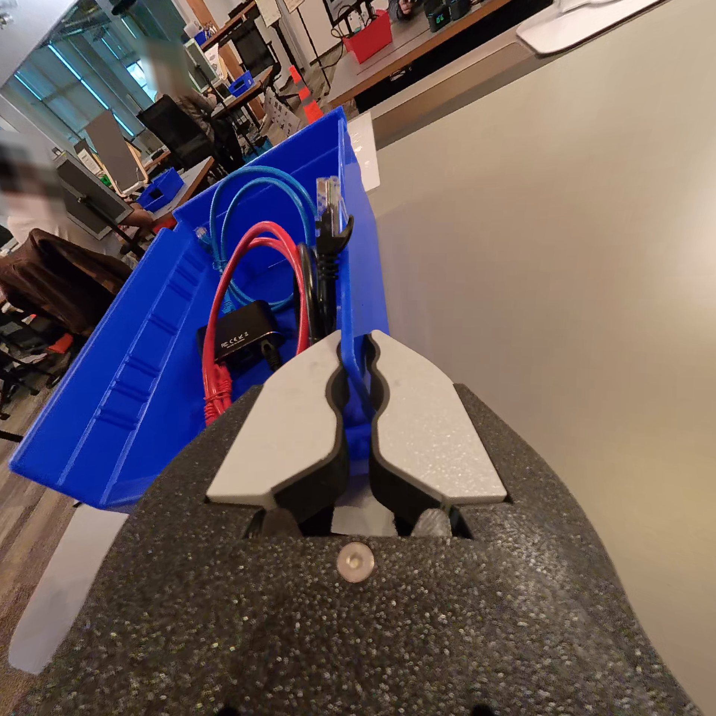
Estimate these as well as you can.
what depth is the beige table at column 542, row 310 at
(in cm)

Approximately 19.0 centimetres.

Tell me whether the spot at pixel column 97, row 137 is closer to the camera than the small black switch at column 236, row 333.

No.

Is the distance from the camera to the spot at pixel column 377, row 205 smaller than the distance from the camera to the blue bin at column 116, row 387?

No.

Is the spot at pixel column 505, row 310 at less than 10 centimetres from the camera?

No.

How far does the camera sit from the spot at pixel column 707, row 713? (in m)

Approximately 0.094 metres.

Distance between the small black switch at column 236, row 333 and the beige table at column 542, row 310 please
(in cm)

Approximately 23.4 centimetres.

